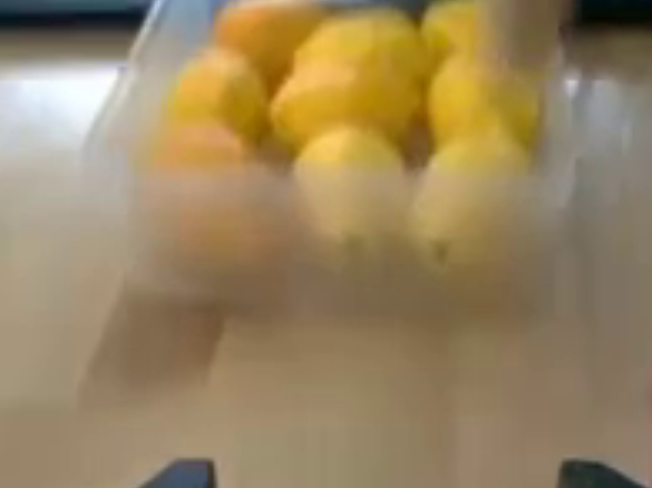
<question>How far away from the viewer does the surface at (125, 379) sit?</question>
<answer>About 40.8 cm from the camera.</answer>
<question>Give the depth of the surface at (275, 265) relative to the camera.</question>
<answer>Around 42.3 cm.</answer>
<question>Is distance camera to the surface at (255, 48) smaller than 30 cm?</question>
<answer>No.</answer>
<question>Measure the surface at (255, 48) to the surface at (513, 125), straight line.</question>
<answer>14.5 cm or so.</answer>
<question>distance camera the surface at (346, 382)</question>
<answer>Its depth is about 39.9 cm.</answer>
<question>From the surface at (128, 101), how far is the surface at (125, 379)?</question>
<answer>Roughly 12.6 cm in a straight line.</answer>
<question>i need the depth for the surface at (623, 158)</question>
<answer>I'd say 51.2 cm.</answer>
